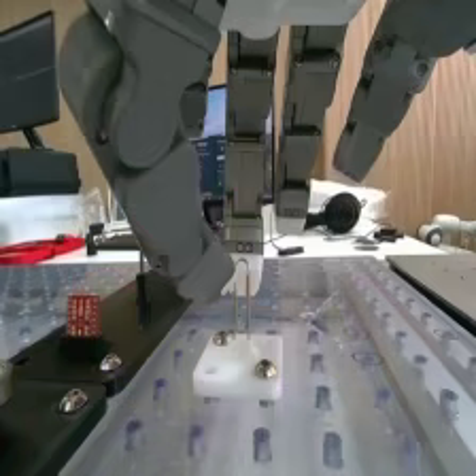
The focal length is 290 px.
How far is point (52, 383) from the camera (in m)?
0.128
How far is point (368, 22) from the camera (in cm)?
226.6
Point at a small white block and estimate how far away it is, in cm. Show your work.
Location: (226, 370)
Endpoints: (196, 363), (281, 368)
Size in pixels = √((281 - 196)² + (368 - 363)²) = 85 px
Physical size ≈ 3.9 cm
Distance = focal length × physical size / size in pixels = 290 × 3.9 / 85 = 13.3 cm
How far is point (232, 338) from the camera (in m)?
0.154
